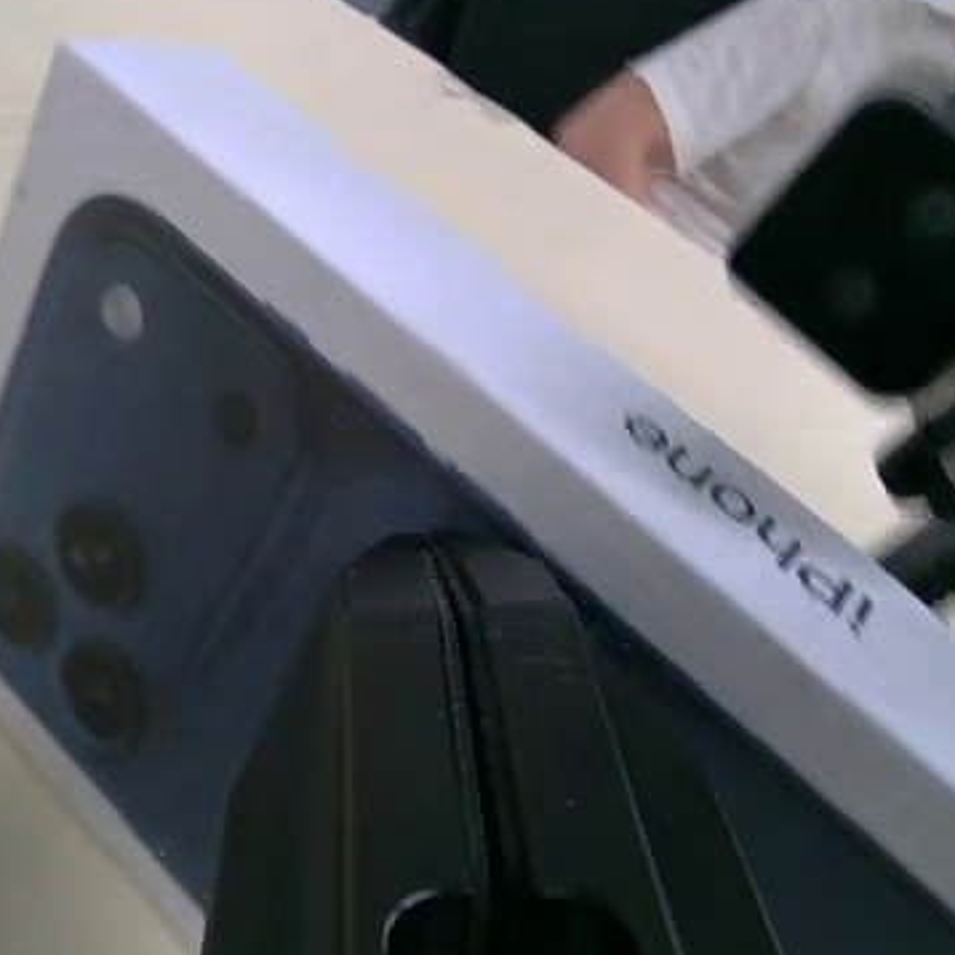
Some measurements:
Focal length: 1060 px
Operator: What's the overall length of the white sleeve?
Robot: 17.6 cm.
